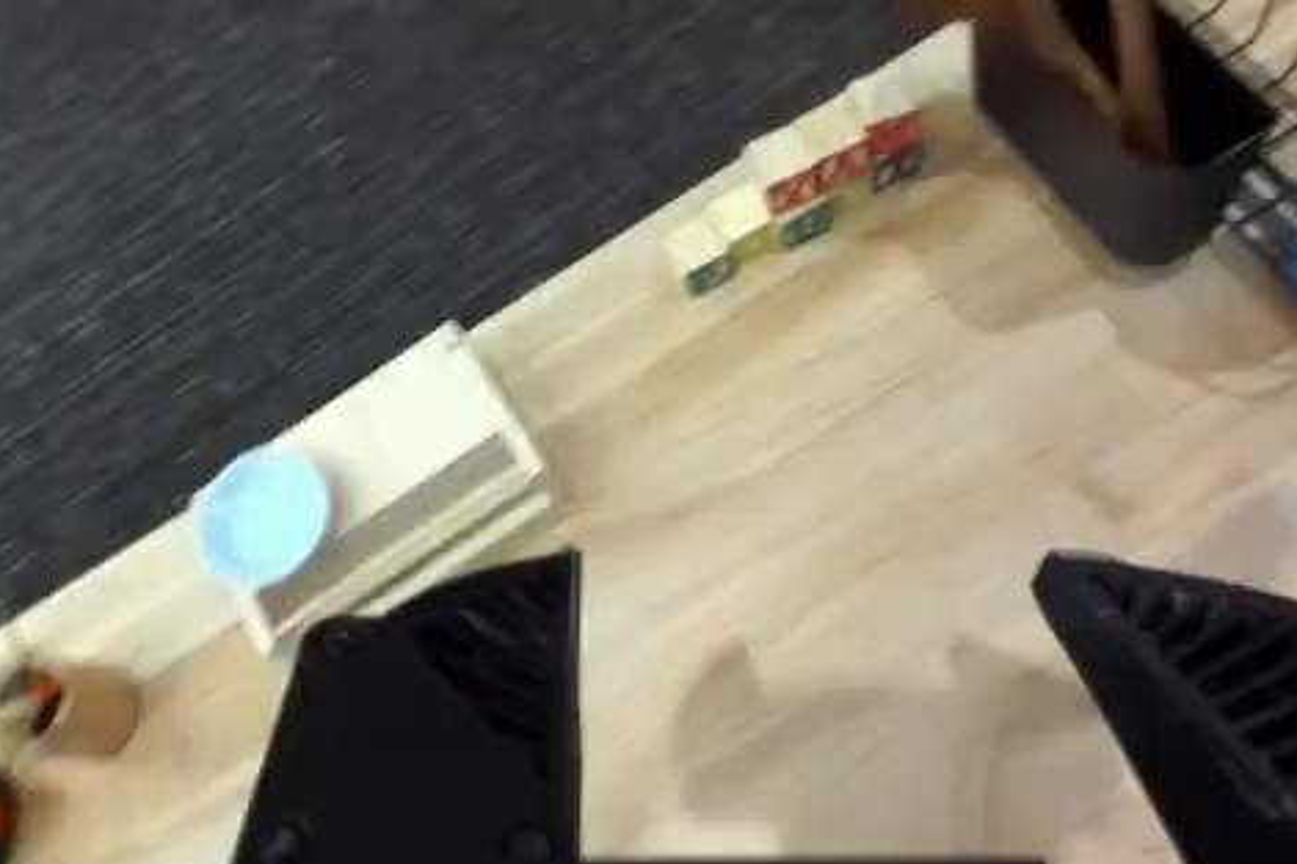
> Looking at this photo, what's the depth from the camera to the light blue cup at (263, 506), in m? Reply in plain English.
In camera coordinates, the light blue cup at (263, 506) has a depth of 0.550 m.
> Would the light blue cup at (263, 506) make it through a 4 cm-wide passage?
no
